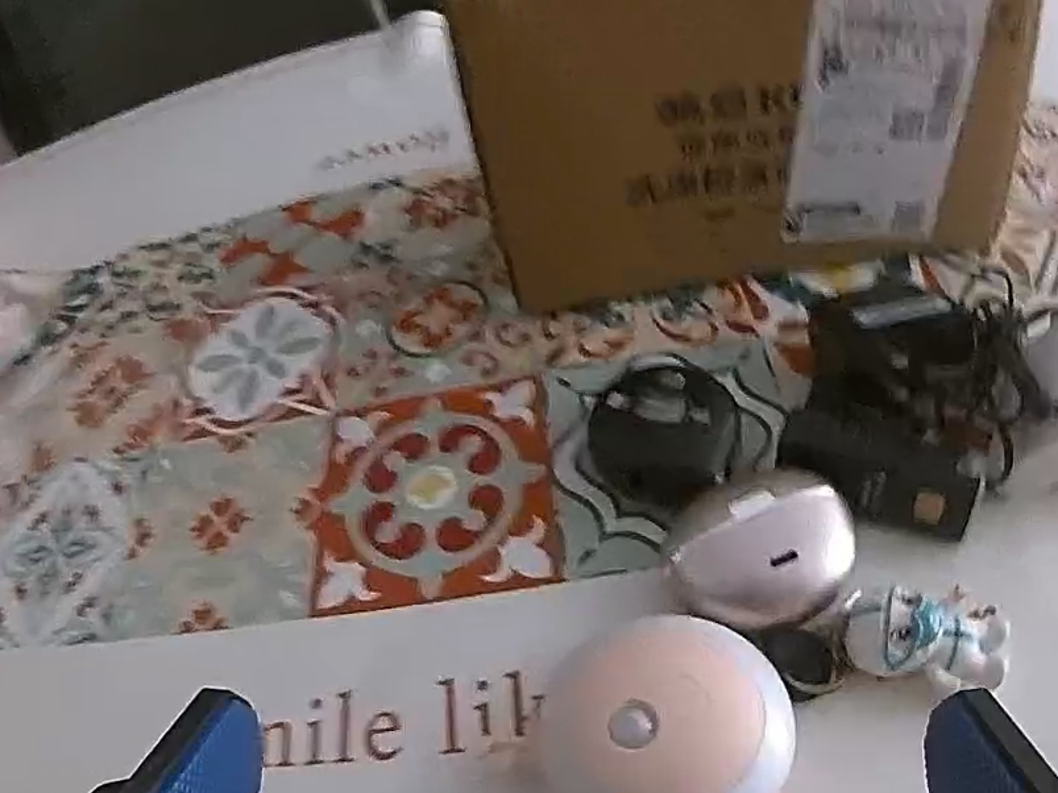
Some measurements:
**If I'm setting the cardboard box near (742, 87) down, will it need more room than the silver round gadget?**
yes

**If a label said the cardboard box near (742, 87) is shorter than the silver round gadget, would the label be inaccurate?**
yes

